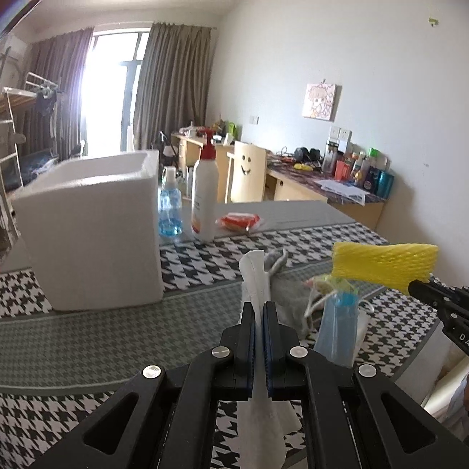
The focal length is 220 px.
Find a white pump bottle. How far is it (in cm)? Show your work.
Position in the image: (204, 195)
Edge pixels: (192, 185), (218, 186)
Size in pixels = sqrt((218 - 192)^2 + (186 - 185)^2) = 26 px
Actual size ≈ 4.4 cm
Distance = focal length * actual size / size in pixels = 220 * 4.4 / 26 = 37.2 cm
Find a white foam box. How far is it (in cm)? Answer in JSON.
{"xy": [91, 235], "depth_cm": 17.4}
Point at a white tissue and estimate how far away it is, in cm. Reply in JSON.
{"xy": [257, 278], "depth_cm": 12.9}
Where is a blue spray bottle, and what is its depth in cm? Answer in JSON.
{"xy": [170, 213], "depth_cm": 37.9}
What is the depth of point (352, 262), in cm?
20.2
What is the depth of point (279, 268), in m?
0.335
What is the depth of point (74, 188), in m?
0.144
